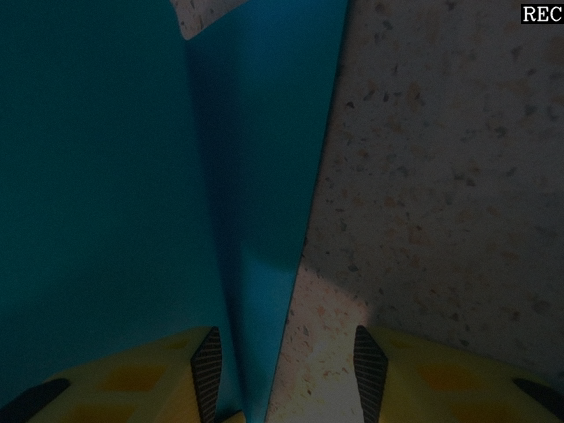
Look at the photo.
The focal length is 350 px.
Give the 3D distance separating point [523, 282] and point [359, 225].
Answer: 3.7 cm
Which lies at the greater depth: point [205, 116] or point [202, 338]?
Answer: point [205, 116]
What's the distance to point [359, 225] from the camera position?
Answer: 8.9 cm
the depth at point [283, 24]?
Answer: 9.0 cm
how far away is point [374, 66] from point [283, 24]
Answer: 3.0 cm
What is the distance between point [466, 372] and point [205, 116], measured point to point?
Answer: 10.3 cm
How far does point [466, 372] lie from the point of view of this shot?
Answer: 6.6 cm
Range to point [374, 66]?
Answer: 7.5 cm
